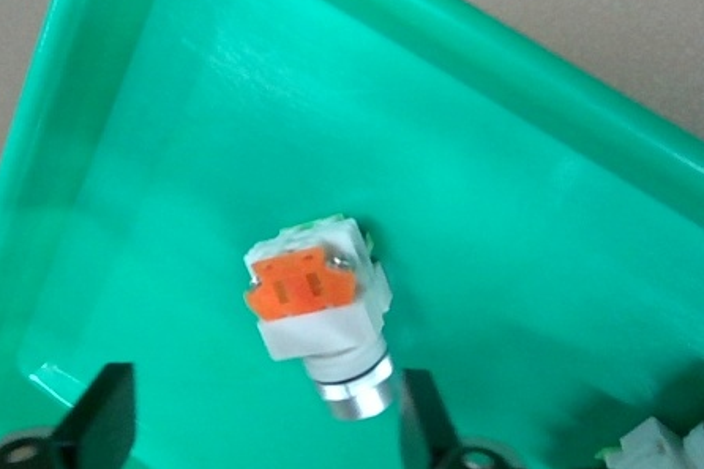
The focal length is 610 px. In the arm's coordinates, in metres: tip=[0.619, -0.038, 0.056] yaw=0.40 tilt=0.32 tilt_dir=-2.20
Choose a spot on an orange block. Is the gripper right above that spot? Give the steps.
Orange block: pixel (316, 303)
Where the gripper would land: (301, 355)
Offset right in the picture ≈ 0.006 m
Offset up in the picture ≈ 0.019 m
Picture right, in the arm's axes = (cos(yaw), sin(yaw)) = (cos(0.40), sin(0.40)) = (0.921, 0.389)
Picture up, in the arm's axes = (-sin(yaw), cos(yaw)) = (-0.389, 0.921)
Move = offset right × picture right + offset up × picture up = 0.006 × (0.921, 0.389) + 0.019 × (-0.389, 0.921) = (-0.002, 0.020) m
Target = tip + move = (0.619, -0.038) + (-0.002, 0.020) = (0.617, -0.018) m
Distance to move = √((-0.002)² + 0.020²) = 0.02010 m
Lined up (within 0.02 m)? 0.02010 ≥ 0.02, so no
